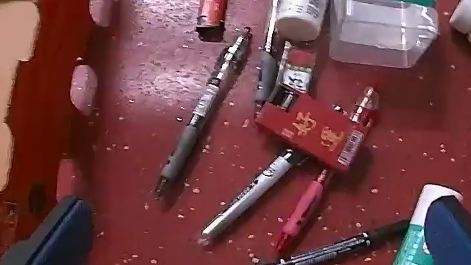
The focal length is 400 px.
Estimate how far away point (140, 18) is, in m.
0.30
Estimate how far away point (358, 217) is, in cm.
24.5
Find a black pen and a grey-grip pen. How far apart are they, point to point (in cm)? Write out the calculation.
Black pen: at (233, 56), depth ~ 28.3 cm
Grey-grip pen: at (291, 158), depth ~ 25.4 cm
Offset in the image plane ~ 7.8 cm
Depth offset = 28.3 - 25.4 = 2.9 cm
Distance = sqrt(offset in the image plane**2 + depth offset**2) = sqrt(7.8**2 + 2.9**2) = 8.3 cm
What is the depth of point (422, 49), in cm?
24.5
